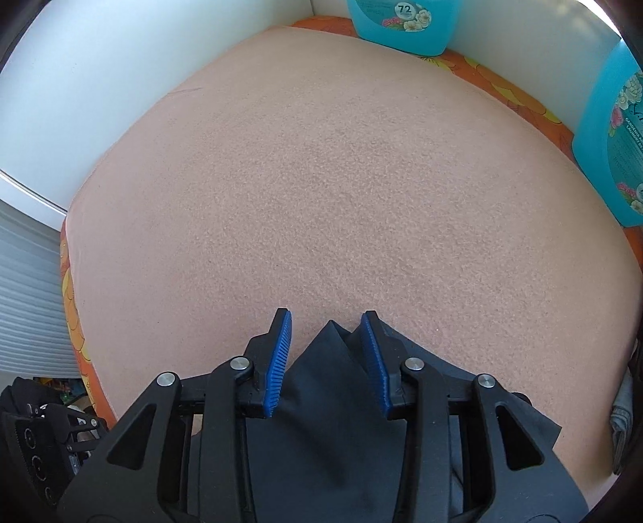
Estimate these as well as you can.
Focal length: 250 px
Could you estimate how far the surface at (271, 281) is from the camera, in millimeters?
~155mm
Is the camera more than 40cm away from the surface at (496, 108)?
no
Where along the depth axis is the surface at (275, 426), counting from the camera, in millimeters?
~114mm
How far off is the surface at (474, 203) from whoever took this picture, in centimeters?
~15.1cm
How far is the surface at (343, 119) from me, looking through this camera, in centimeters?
~19.1cm
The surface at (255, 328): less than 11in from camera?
yes
